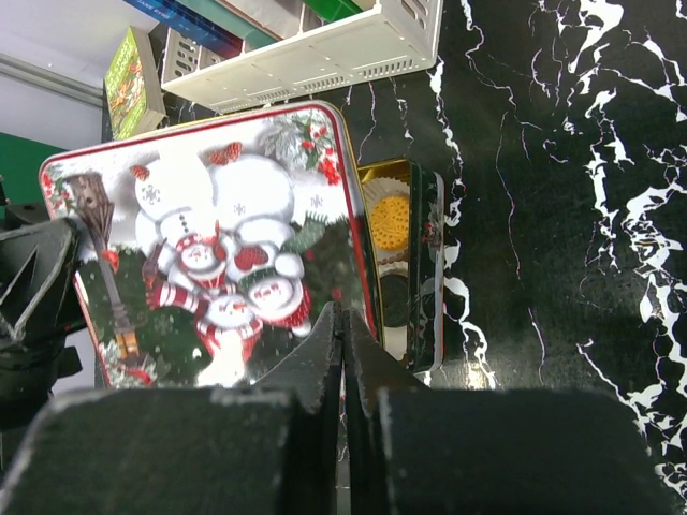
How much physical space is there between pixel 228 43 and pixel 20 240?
0.294 meters

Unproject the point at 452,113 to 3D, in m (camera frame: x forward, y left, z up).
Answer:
(0.357, -0.089, 0.127)

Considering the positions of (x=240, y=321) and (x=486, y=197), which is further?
(x=486, y=197)

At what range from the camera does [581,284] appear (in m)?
0.285

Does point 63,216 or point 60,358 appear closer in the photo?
point 63,216

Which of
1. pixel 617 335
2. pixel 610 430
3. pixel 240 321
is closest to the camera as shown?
pixel 610 430

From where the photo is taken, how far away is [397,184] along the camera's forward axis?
1.180 feet

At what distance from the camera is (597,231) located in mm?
281

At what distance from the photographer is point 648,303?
0.854ft

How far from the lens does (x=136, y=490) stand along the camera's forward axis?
29 millimetres

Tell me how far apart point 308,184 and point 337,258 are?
41 mm

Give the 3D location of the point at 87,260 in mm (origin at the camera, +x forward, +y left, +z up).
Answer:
(234, 146, 1)

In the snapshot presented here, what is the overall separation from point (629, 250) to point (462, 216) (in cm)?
11.9

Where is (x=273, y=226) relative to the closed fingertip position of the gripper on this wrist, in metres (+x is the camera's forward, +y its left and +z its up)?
(0.072, 0.037, 0.038)

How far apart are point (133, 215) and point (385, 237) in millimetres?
205

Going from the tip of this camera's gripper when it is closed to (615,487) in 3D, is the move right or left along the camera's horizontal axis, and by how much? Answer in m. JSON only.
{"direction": "right", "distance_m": 0.020}

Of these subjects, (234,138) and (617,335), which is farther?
(617,335)

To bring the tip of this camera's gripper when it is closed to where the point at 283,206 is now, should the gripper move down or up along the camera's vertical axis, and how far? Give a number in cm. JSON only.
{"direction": "up", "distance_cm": 4.8}

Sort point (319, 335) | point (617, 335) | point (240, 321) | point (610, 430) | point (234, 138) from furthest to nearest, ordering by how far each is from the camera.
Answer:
point (617, 335), point (240, 321), point (234, 138), point (319, 335), point (610, 430)

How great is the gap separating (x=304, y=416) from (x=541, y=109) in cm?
33.4

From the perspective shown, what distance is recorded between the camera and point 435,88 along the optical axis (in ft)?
1.211

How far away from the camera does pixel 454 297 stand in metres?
0.341

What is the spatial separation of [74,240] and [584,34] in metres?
0.357

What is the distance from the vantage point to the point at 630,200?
0.271m

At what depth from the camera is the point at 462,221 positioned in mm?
343

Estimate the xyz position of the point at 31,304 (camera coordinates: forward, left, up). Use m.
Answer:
(0.230, 0.175, -0.023)

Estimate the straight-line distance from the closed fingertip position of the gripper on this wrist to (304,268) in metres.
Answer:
0.082
